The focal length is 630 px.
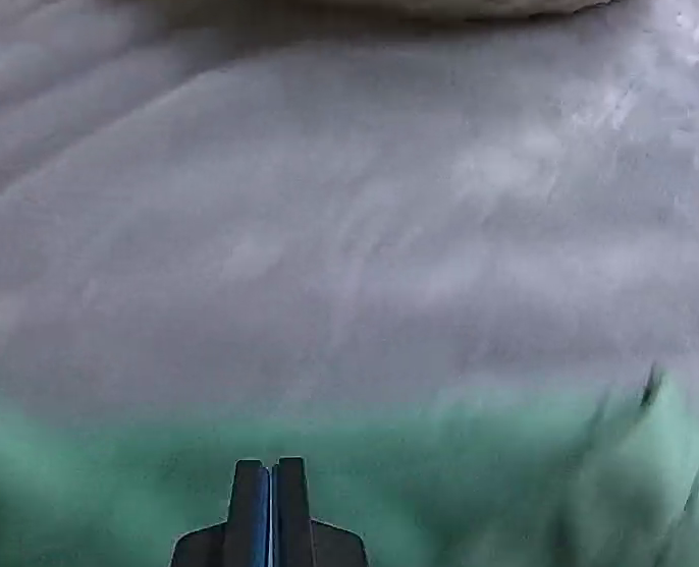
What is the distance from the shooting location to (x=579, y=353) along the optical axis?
205mm

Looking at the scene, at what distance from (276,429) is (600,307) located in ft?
0.404

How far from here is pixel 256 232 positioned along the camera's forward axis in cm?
24.1

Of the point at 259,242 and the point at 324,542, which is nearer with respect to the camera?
the point at 324,542

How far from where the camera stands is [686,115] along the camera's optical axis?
0.953 feet

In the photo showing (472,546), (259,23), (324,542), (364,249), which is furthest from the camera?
(259,23)

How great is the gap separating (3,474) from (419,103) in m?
0.226

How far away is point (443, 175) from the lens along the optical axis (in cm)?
25.2

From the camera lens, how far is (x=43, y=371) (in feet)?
0.686

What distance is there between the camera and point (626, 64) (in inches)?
11.91

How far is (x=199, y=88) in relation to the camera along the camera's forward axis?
0.963 feet

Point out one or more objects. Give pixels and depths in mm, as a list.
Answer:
- lavender bedspread (269, 191): 253 mm
- green garment (493, 537): 159 mm

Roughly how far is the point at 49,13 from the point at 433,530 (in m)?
0.354

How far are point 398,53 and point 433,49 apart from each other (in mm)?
18

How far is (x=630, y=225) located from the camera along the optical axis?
0.239 metres

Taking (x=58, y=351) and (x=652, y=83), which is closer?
(x=58, y=351)

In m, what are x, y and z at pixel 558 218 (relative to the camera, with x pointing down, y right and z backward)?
(-0.026, 0.083, -0.239)

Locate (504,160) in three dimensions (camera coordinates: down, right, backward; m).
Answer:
(-0.052, 0.066, -0.256)
